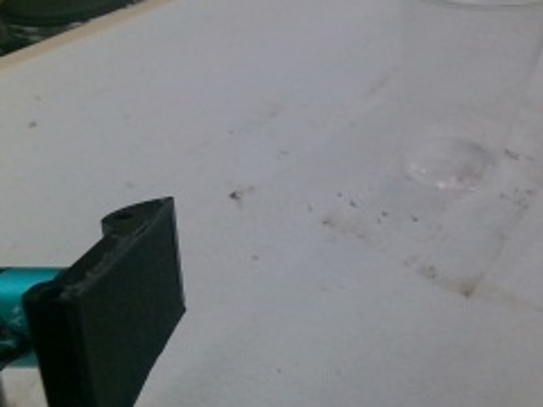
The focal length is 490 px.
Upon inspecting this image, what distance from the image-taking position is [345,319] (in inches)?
7.39

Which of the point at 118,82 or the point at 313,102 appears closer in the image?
the point at 313,102

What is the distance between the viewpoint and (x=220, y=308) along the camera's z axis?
19.9cm

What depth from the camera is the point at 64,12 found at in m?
1.081

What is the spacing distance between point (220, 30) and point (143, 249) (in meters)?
0.351

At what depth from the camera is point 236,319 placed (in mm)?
194

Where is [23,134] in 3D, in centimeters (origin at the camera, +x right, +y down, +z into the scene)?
(-14.8, -4.1, 31.6)

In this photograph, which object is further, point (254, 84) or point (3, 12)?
point (3, 12)

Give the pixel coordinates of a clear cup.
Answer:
[473,75]

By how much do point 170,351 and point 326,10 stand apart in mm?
334

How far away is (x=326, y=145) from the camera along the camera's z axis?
275 millimetres

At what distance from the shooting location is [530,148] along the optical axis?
10.02 inches

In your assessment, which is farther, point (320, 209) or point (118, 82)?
point (118, 82)

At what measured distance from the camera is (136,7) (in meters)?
0.494

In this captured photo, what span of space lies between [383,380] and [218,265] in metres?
0.087

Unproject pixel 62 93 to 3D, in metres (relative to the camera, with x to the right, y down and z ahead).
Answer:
(-0.139, -0.073, 0.350)

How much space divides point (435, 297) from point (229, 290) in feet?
0.276

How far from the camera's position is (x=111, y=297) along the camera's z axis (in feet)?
0.256
